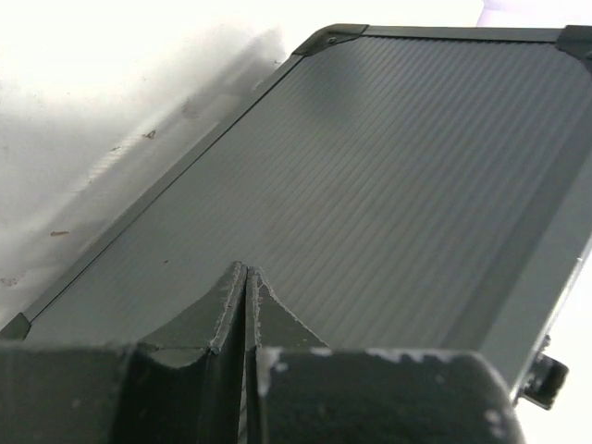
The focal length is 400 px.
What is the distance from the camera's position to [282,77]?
12.67 inches

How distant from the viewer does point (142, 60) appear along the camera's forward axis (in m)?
0.25

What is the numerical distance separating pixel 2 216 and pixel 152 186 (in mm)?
100

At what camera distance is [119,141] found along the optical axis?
262 mm

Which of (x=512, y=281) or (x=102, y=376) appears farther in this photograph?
(x=512, y=281)

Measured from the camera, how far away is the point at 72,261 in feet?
0.89

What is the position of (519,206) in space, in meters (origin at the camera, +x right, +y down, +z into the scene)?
(0.091, -0.006, 0.171)

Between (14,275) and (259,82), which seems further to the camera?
(259,82)

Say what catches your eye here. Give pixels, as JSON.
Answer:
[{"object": "lid", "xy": [388, 166]}]

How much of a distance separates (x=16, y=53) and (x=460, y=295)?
23.5cm

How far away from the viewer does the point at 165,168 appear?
12.08 inches

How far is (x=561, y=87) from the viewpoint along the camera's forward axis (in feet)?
0.67

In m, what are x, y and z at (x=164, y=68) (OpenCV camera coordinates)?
(-0.090, -0.104, 0.266)

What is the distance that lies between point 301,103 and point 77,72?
146 millimetres

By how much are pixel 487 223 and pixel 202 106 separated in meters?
0.23

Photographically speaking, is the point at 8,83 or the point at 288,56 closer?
the point at 8,83

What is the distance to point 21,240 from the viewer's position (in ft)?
0.77

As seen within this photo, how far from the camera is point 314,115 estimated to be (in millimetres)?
270
